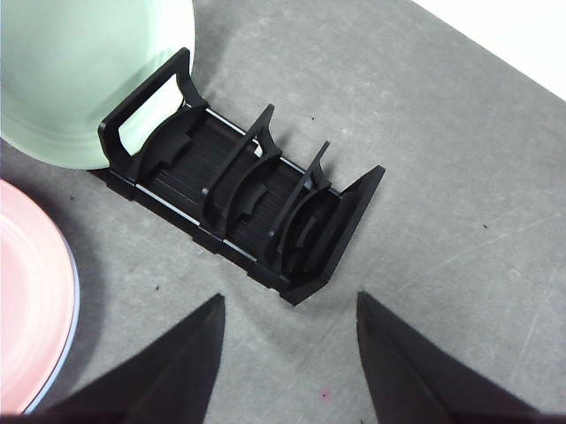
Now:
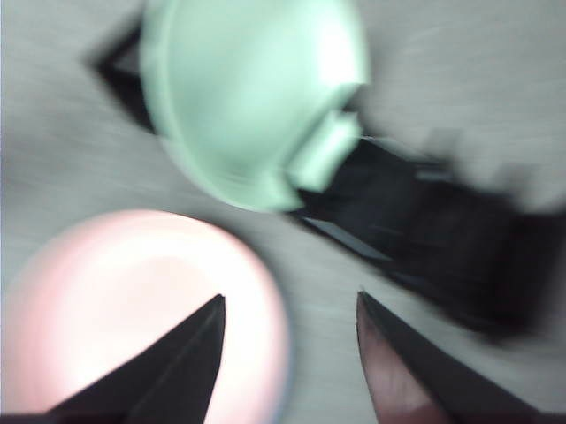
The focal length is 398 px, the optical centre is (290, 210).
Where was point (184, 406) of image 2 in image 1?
on the gripper
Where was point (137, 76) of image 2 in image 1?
out of view
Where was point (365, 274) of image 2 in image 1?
[180, 240]
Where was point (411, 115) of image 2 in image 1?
[239, 95]
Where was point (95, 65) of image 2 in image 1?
out of view
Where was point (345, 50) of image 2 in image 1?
[175, 13]
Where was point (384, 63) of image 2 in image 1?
[218, 41]
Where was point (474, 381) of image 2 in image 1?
on the gripper
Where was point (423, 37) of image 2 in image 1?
[257, 27]
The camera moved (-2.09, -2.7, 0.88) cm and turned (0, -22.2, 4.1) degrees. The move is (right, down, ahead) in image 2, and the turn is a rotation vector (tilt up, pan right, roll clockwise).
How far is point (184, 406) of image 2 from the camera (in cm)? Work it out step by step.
Match in image 1: it moves with the camera, so can't triangulate
Estimated depth ≈ 8.8 cm
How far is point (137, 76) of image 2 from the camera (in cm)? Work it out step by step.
Match in image 1: out of view, so can't triangulate
Estimated depth ≈ 36.1 cm
